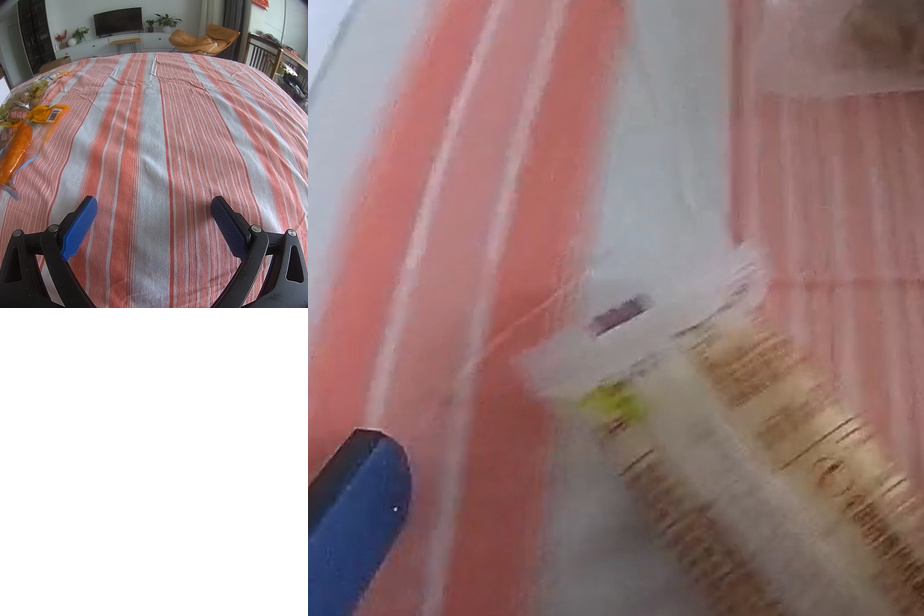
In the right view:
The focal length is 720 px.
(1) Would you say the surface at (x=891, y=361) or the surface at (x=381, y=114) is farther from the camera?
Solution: surface at (x=381, y=114)
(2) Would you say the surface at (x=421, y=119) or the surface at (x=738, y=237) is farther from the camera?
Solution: surface at (x=421, y=119)
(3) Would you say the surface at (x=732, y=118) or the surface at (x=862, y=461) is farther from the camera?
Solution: surface at (x=732, y=118)
